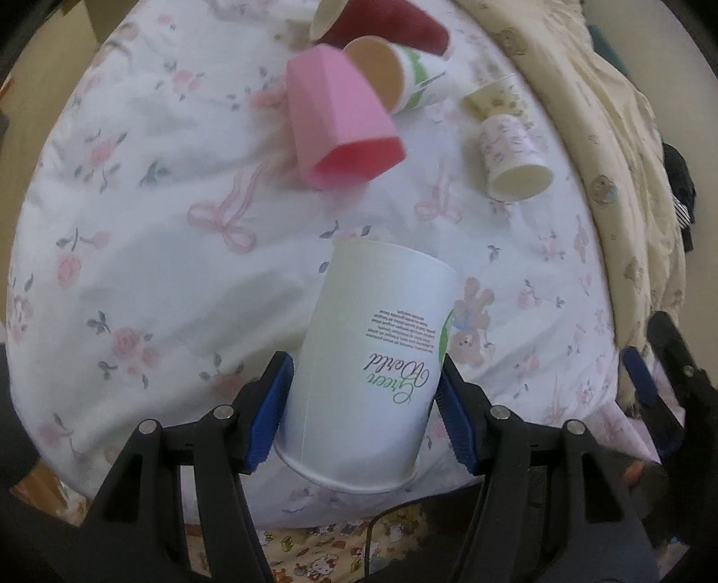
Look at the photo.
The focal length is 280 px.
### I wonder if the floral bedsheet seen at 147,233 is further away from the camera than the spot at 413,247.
No

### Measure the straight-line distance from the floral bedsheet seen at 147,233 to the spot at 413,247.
Around 18.5 cm

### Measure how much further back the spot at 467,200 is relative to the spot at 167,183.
Around 9.7 cm

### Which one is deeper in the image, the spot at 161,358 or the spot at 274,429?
The spot at 161,358

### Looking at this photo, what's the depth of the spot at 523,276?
Around 25.5 cm

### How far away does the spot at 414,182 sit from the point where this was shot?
Around 21.0 cm

